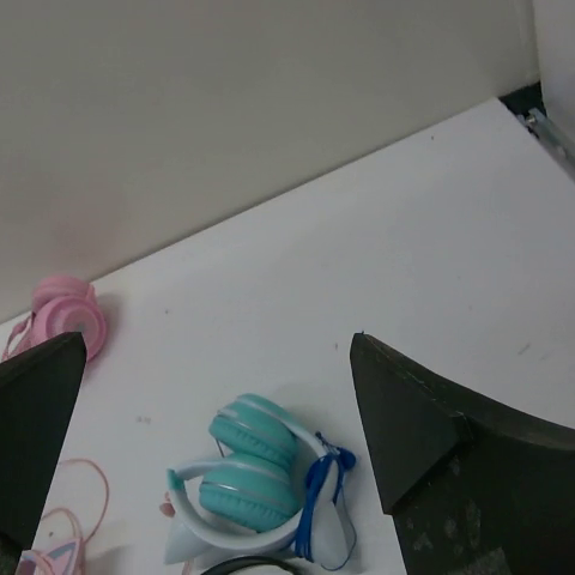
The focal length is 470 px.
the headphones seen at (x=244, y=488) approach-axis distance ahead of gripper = 4 centimeters.
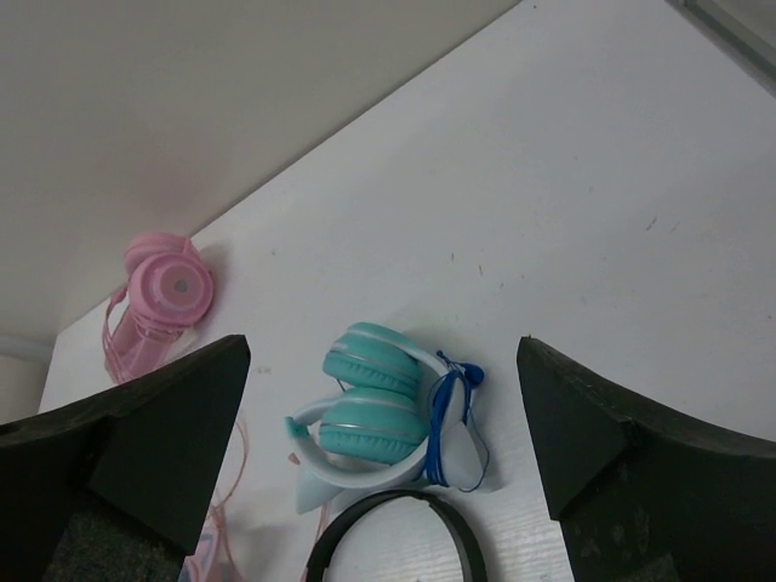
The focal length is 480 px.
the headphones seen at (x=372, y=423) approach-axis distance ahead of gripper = 7 centimeters.
